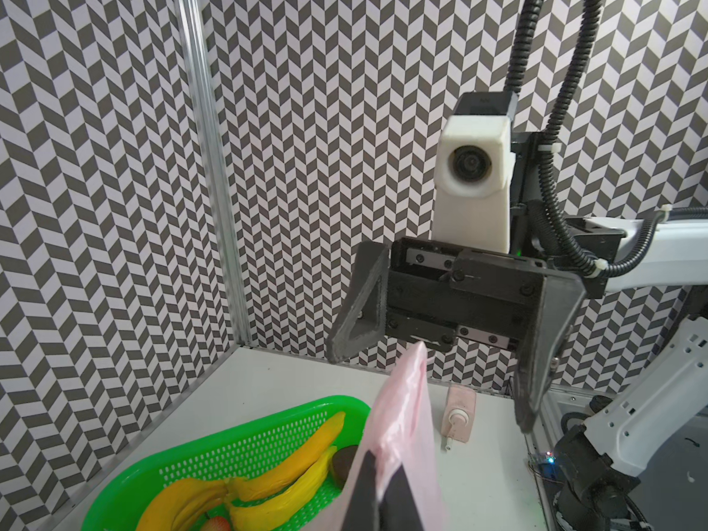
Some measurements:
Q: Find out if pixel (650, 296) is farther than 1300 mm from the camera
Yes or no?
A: No.
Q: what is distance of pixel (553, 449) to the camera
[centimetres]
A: 52.8 cm.
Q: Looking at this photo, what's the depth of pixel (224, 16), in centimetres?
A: 61.2 cm.
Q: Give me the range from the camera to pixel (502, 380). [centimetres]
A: 70.5 cm.
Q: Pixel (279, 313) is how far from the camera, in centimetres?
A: 80.7 cm.
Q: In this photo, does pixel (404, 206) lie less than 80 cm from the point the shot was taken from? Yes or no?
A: Yes.
